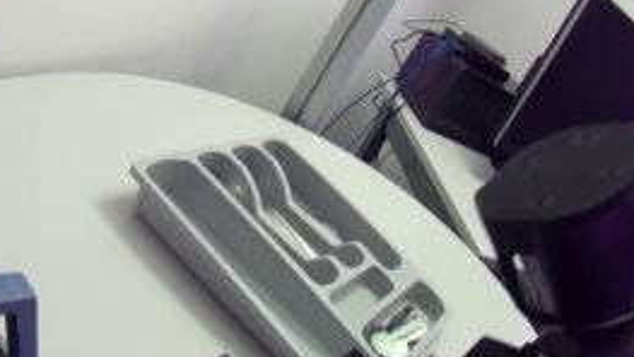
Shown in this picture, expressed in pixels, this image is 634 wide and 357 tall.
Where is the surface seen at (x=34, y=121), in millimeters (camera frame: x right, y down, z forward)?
(-362, -80, 636)

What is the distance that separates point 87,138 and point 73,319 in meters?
0.293

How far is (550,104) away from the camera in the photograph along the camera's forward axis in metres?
1.180

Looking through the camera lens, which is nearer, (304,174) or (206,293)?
(206,293)

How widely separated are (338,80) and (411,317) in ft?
1.584

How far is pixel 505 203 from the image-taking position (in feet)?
0.588

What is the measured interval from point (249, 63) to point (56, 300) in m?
0.845

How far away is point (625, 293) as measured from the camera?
163mm

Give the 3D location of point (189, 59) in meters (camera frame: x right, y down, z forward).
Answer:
(-0.249, -0.236, 1.034)

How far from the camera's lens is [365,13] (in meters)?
0.933

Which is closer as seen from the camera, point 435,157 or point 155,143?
point 155,143

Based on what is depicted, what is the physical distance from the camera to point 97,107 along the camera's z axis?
736mm

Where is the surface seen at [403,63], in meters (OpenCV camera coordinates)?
(0.241, -0.323, 1.496)

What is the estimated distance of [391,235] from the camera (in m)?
0.855

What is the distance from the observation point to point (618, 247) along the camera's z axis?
0.516ft

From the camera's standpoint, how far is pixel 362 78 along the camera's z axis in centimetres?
151.0

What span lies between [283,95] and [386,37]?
1.107ft

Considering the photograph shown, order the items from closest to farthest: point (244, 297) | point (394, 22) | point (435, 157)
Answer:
point (244, 297), point (435, 157), point (394, 22)

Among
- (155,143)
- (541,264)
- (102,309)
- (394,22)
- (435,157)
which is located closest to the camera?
(541,264)

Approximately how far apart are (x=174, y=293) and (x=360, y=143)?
44.38 inches

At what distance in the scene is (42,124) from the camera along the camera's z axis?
641 millimetres

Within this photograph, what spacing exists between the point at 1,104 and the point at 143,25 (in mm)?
315
